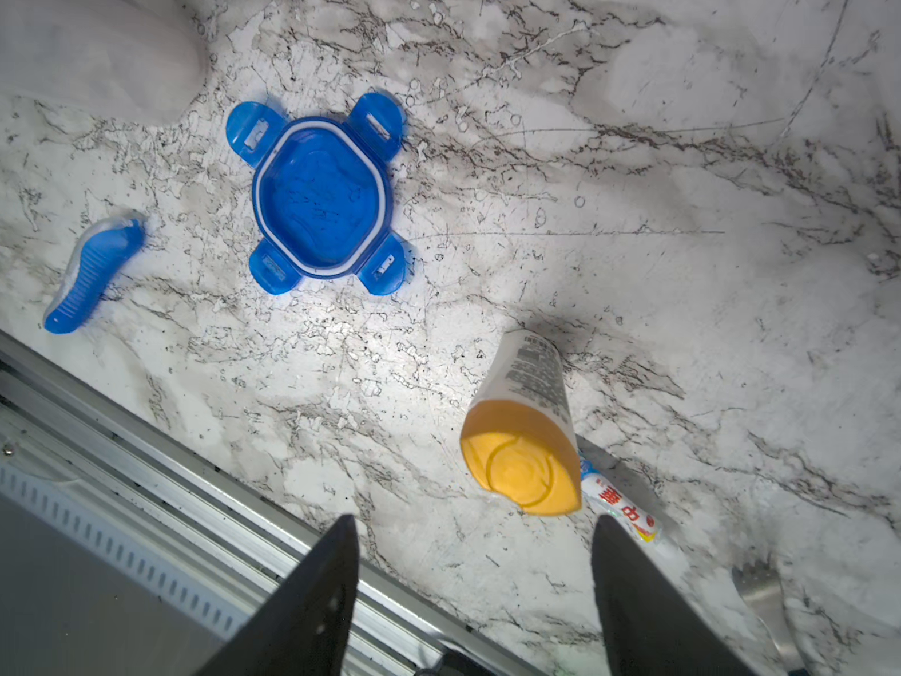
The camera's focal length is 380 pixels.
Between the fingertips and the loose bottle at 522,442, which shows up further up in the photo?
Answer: the loose bottle at 522,442
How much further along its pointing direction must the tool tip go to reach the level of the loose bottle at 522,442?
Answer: 1 inch
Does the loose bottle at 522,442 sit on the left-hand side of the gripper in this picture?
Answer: no
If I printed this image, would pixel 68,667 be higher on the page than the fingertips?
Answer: no
